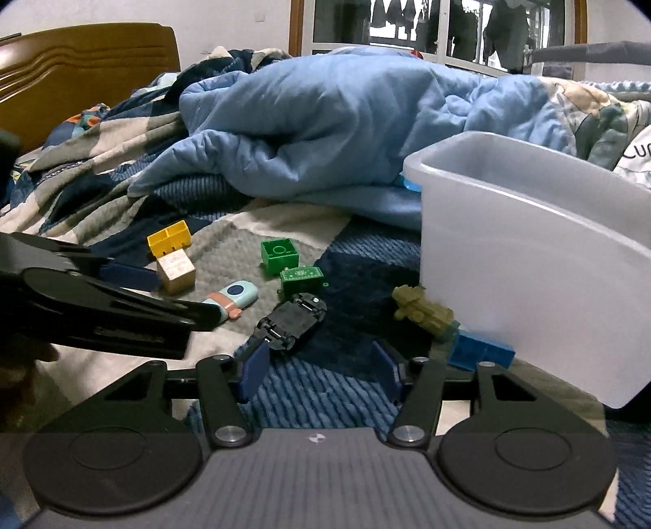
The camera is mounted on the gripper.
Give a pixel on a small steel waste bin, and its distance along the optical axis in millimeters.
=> I can't spot any small steel waste bin.
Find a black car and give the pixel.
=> (291, 321)
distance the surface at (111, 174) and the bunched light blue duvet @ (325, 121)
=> 419 millimeters.
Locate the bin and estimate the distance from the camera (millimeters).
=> (529, 260), 160 millimeters
